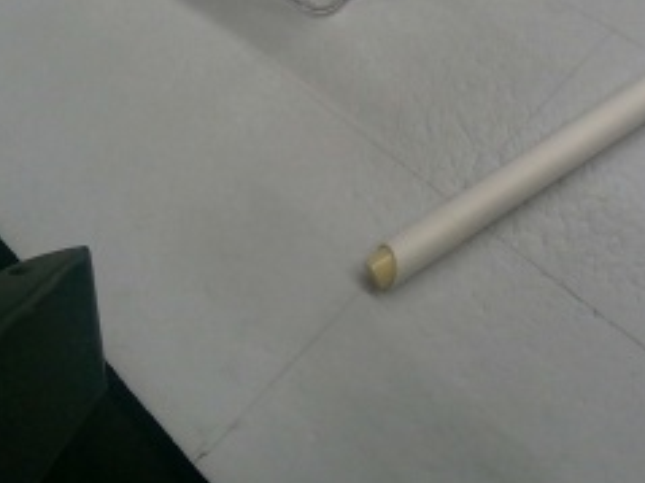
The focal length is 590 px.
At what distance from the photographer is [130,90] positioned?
0.219 meters

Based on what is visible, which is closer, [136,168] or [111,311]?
[111,311]

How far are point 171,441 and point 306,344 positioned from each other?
4.7 cm

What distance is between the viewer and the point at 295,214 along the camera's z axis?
19.1 cm

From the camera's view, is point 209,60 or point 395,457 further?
point 209,60

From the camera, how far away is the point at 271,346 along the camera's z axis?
0.574ft

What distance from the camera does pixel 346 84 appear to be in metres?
0.210

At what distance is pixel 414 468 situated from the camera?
158 millimetres

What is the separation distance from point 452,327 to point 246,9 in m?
0.147

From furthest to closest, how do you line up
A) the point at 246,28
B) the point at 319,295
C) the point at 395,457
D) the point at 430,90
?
the point at 246,28
the point at 430,90
the point at 319,295
the point at 395,457

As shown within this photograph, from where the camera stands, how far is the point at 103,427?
6.69 inches

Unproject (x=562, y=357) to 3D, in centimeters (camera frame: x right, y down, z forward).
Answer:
(6.8, 3.3, 16.4)

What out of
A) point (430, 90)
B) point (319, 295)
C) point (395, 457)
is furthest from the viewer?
point (430, 90)

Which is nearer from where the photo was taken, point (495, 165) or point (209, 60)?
point (495, 165)

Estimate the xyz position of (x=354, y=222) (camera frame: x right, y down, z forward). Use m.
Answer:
(0.010, -0.006, 0.188)

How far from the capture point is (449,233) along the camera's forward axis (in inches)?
6.83

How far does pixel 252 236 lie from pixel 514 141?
0.301ft

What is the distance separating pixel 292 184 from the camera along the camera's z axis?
0.642ft

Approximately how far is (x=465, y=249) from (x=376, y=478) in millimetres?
71

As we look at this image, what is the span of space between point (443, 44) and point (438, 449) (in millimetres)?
139

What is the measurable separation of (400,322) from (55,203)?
0.408 feet

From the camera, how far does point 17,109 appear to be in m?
0.221

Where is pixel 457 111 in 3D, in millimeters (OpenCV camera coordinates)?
(46, -45, 200)
